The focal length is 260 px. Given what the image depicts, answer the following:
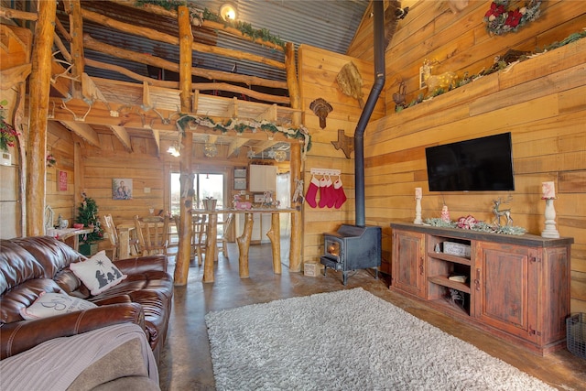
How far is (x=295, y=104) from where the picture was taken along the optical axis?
468cm

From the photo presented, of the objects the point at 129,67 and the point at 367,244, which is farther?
the point at 129,67

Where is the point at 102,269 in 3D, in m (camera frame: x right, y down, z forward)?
(-1.74, 0.68, 2.41)

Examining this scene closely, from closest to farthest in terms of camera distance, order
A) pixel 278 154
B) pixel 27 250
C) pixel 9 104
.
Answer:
1. pixel 27 250
2. pixel 9 104
3. pixel 278 154

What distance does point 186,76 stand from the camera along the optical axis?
13.0 feet

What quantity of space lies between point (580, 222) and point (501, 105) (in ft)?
4.56

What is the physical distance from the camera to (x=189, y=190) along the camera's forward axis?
3.96 m

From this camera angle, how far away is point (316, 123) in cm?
476

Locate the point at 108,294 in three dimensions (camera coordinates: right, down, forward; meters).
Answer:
(-1.57, 0.84, 2.25)

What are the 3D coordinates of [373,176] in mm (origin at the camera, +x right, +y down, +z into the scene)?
(1469, -353, 4852)

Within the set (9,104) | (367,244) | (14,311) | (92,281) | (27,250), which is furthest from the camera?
(367,244)

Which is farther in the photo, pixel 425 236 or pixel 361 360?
pixel 425 236

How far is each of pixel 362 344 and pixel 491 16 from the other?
4041 millimetres

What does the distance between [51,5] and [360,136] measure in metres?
4.23

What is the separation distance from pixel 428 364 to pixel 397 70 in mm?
4569

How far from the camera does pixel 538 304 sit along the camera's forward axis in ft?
7.15

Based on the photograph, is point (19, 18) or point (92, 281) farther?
point (19, 18)

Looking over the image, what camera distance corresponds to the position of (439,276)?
3180mm

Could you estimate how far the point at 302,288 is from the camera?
147 inches

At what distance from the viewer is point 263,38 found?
451cm

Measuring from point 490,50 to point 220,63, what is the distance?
15.1 ft

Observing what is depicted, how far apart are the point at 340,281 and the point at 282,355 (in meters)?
2.13

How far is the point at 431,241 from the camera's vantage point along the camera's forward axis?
3203mm
